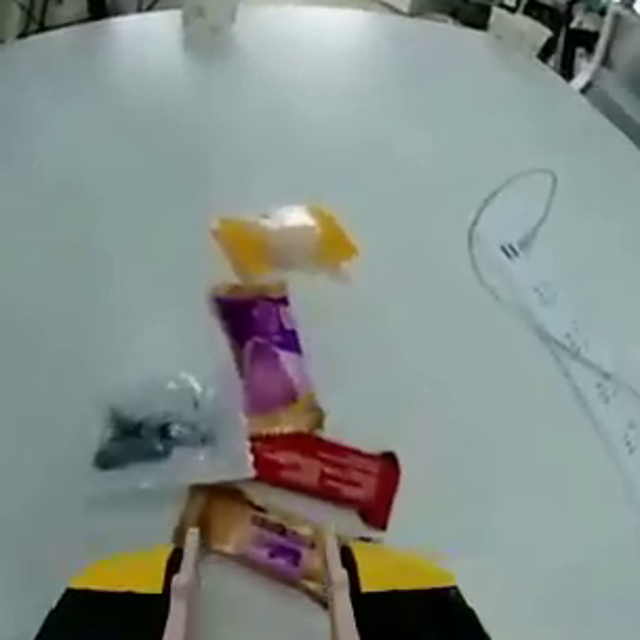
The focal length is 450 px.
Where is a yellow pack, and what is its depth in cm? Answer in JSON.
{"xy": [283, 241], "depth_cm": 24.3}
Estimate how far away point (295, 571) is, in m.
0.162
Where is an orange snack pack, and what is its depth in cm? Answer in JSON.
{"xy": [260, 535], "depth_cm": 16.8}
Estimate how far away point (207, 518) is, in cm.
17.4
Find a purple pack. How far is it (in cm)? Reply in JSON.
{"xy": [268, 354], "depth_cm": 20.5}
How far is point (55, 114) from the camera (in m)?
0.315
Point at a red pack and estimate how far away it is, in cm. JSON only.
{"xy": [323, 472], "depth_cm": 18.9}
